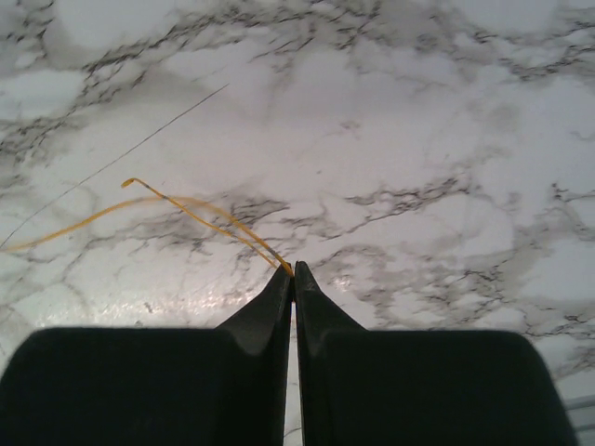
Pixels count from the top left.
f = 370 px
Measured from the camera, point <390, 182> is 256 millimeters away.
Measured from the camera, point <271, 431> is 69 millimeters away.
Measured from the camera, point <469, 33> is 236 millimeters away.
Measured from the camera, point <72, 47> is 207 millimeters away.
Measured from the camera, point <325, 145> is 243 millimeters away.
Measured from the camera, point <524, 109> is 256 millimeters away.
